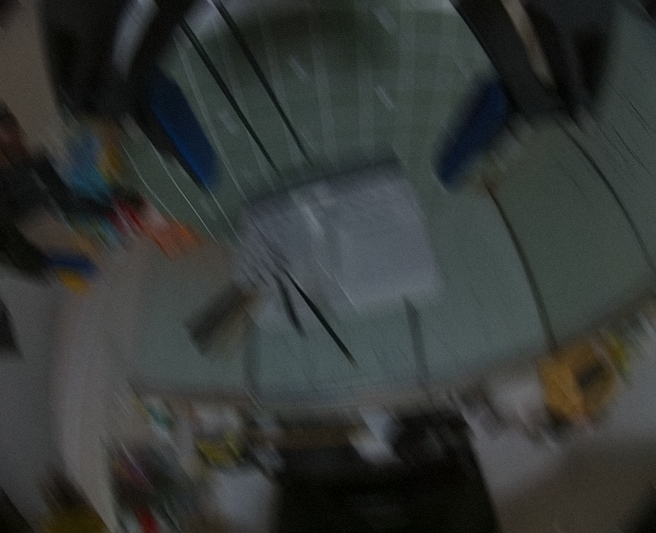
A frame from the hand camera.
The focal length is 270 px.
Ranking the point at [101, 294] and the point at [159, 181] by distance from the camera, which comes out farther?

the point at [101, 294]

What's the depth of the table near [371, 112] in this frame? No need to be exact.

28 cm

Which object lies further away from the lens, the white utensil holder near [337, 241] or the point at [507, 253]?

the point at [507, 253]

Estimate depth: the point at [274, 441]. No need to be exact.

79 cm

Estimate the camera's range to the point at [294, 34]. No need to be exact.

19 cm

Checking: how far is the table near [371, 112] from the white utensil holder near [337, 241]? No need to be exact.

17 cm

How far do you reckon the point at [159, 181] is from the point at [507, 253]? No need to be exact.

98 cm

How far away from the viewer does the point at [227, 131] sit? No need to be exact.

29 cm

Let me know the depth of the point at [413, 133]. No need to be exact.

31 cm

